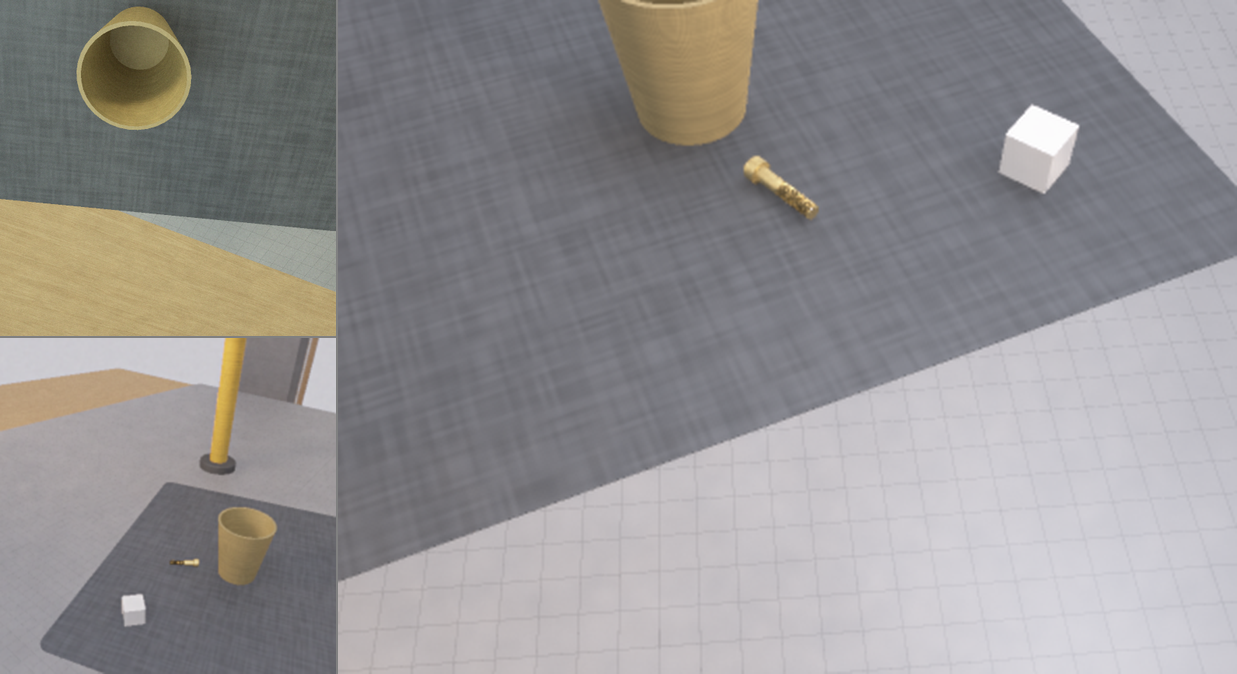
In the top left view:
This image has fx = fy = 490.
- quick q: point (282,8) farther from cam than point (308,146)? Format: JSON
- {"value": false}
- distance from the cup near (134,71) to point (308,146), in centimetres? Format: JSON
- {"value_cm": 18.8}
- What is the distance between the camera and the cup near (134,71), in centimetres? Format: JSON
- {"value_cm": 43.6}
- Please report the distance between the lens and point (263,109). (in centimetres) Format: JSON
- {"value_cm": 46.5}
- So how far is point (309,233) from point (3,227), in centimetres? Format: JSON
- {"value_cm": 124.2}
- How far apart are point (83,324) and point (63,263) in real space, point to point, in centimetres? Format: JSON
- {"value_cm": 30.6}
